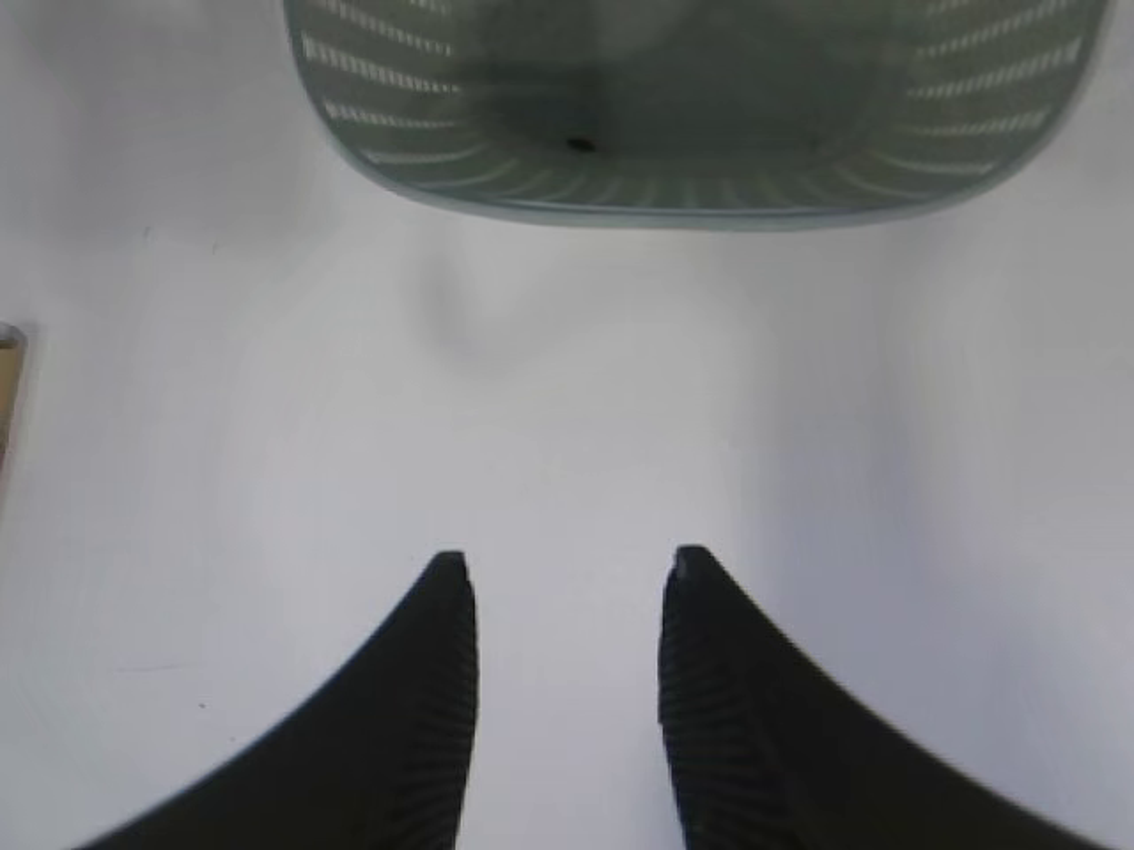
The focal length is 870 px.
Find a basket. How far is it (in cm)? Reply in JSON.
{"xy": [691, 170], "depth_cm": 24.0}
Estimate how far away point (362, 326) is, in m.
0.268
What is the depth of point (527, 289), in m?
0.260
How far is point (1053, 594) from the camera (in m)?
0.255
